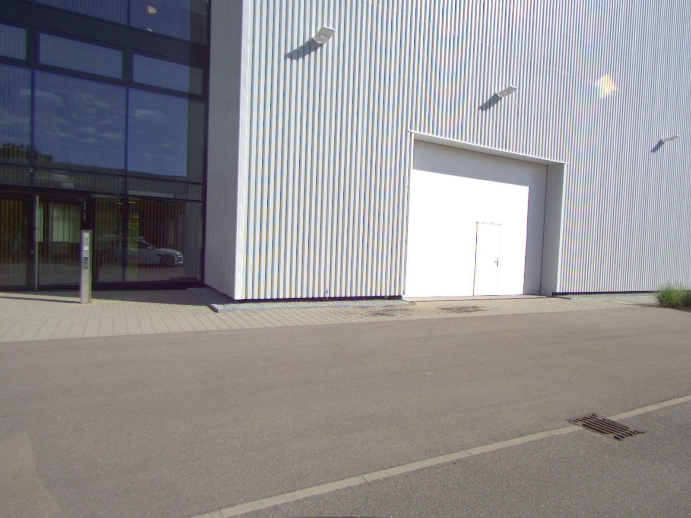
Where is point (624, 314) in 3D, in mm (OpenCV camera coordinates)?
(7032, 1355, 10760)

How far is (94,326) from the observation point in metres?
6.68

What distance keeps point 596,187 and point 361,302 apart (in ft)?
35.3

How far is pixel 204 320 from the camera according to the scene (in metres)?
7.57

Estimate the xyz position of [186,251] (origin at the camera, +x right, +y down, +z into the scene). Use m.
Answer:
(-5.76, -0.26, 15.32)

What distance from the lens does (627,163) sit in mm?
16415

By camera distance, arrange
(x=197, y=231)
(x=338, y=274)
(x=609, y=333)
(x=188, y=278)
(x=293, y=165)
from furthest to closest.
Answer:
1. (x=188, y=278)
2. (x=197, y=231)
3. (x=338, y=274)
4. (x=293, y=165)
5. (x=609, y=333)

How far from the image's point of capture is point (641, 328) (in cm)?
903

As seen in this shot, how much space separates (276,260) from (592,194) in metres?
12.2

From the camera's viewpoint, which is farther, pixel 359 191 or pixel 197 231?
pixel 197 231

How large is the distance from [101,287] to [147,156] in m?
3.65

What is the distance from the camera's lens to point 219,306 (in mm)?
8755

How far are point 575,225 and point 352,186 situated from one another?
9.05 m

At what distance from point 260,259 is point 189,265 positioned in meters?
6.05

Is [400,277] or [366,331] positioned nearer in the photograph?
[366,331]

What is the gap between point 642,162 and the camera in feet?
55.5

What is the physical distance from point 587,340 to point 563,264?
7934 millimetres

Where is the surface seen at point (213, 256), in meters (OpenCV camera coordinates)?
(-3.46, -0.05, 11.13)

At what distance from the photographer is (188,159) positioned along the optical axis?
1504 cm

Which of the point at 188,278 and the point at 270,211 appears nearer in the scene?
the point at 270,211

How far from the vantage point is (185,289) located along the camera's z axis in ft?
38.3

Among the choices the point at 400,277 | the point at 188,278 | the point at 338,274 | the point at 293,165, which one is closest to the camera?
the point at 293,165

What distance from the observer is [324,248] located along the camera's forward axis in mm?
10354
